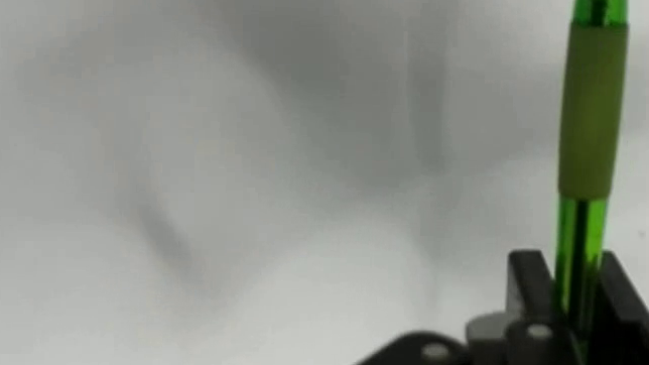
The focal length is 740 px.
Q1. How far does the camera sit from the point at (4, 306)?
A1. 29.8 cm

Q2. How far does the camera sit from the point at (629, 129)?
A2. 24.1 cm

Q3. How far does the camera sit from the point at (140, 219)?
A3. 27.7 cm

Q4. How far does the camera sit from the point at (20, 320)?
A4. 30.0 cm

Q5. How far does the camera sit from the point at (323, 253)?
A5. 27.4 cm

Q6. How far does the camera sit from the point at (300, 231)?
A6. 27.2 cm

